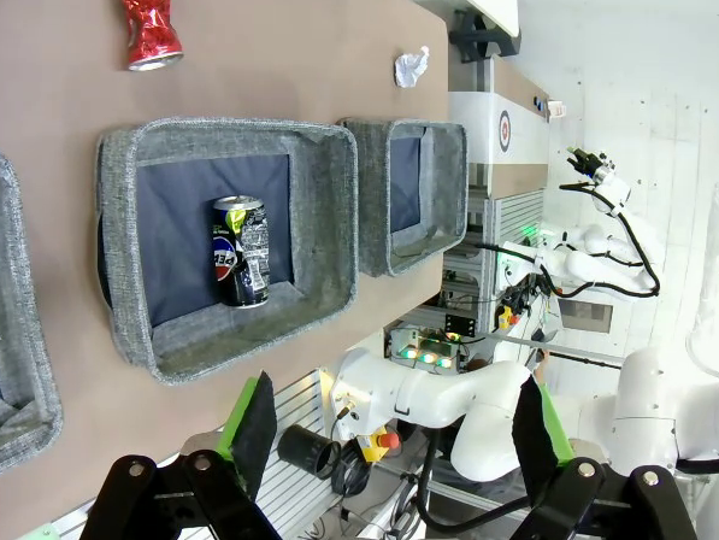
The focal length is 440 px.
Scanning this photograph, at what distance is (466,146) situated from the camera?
29.97 inches

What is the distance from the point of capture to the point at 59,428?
26.5cm

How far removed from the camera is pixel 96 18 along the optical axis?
0.958 ft

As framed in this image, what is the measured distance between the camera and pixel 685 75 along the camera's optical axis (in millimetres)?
2153

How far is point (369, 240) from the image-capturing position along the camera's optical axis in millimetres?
603

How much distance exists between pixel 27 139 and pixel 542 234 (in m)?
2.425

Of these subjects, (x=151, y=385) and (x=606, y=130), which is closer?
(x=151, y=385)

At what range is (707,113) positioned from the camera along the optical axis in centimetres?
214.2

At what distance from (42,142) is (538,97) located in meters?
2.494

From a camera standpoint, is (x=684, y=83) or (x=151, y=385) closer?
(x=151, y=385)

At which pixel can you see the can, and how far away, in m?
[240,251], 0.437 m

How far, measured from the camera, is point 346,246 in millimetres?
538

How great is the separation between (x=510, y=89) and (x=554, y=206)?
1128 millimetres

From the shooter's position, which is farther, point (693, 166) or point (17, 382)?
point (693, 166)

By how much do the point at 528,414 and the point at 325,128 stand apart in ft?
1.296

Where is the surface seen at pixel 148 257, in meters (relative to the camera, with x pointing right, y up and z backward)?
(-0.202, 0.013, -0.386)

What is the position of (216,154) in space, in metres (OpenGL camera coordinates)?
(-0.150, 0.120, -0.432)

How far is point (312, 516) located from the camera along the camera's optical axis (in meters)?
0.940
